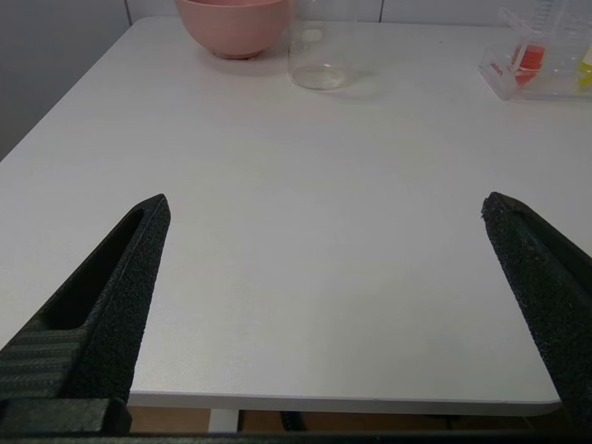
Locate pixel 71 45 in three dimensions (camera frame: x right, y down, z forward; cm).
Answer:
(-38.3, -30.2, 67.2)

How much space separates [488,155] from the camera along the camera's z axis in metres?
0.366

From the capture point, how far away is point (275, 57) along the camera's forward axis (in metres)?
0.514

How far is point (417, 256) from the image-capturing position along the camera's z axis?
0.278 meters

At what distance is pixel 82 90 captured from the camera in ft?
1.471

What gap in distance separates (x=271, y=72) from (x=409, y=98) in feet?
0.555

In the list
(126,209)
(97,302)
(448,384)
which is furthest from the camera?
(126,209)

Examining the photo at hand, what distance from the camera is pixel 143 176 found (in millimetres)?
341

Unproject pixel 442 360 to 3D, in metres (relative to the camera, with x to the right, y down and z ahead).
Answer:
(0.082, 0.077, 0.222)

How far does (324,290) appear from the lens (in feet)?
0.841

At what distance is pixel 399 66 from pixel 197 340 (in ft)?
1.370

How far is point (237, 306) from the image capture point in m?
0.247

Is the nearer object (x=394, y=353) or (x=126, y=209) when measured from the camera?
(x=394, y=353)

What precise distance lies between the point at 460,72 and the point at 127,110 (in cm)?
39.1

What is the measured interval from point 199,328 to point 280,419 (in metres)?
0.069

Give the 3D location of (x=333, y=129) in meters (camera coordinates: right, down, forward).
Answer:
(0.037, -0.092, 0.395)

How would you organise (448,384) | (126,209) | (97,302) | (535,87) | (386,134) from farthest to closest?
1. (535,87)
2. (386,134)
3. (126,209)
4. (448,384)
5. (97,302)

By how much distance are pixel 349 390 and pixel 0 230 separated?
0.274m

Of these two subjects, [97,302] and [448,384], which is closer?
[97,302]

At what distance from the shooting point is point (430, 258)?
0.906ft

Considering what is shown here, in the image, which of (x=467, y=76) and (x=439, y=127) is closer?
(x=439, y=127)

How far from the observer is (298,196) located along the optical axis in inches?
12.66

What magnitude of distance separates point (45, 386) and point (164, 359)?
0.557 ft
